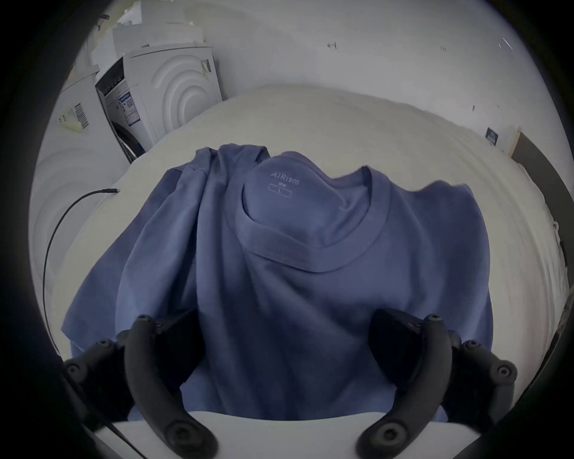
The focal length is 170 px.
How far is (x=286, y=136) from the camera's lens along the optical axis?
0.228 meters

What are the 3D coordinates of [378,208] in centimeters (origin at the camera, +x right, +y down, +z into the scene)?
(9.5, -2.3, 16.0)

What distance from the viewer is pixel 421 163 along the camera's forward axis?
0.184 meters

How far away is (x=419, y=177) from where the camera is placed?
0.166m

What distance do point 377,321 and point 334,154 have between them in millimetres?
184

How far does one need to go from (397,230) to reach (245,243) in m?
0.151

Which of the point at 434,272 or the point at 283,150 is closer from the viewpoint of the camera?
the point at 434,272

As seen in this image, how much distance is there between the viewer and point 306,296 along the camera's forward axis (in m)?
0.125

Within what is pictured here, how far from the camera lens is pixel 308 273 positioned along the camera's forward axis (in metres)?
0.135

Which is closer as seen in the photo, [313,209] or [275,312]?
[275,312]

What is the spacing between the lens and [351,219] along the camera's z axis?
153 mm

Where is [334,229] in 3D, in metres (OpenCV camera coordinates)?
(0.042, 0.000, 0.148)

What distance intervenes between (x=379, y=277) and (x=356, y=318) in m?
0.041

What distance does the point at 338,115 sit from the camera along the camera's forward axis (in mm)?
287

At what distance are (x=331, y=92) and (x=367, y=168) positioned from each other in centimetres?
53.3

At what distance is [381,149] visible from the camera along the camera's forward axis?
20.1 centimetres

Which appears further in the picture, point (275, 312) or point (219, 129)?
point (219, 129)

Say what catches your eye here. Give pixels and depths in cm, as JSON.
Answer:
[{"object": "shirt", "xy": [305, 263], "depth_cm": 13.8}]
